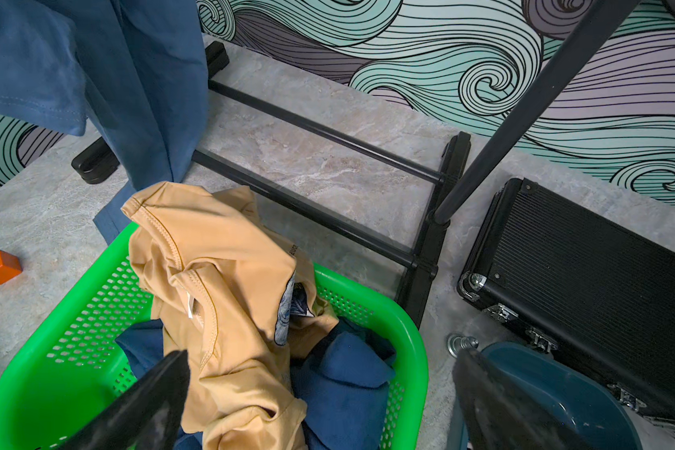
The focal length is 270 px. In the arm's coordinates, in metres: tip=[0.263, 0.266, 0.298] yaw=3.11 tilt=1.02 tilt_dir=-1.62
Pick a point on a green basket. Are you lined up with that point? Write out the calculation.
Green basket: pixel (66, 375)
Where the gripper would land, going straight down: (312, 379)
Gap right in the image: about -0.269 m
Gap up in the image: about 0.003 m
Image right, in the arm's axes = (cos(yaw), sin(yaw)) = (cos(3.11), sin(3.11)) = (-1.000, 0.032)
Image up, in the arm's axes = (-sin(yaw), cos(yaw)) = (-0.032, -1.000)
Move = gap right * image right + gap up * image up = -0.269 * (-1.000, 0.032) + 0.003 * (-0.032, -1.000) = (0.269, -0.012) m
New position = tip + move = (0.263, 0.266) + (0.269, -0.012) = (0.532, 0.254) m
Length of the move = sqrt(0.269^2 + (-0.012)^2) = 0.269 m
Lined up (within 0.02 m)? 0.269 >= 0.02, so no
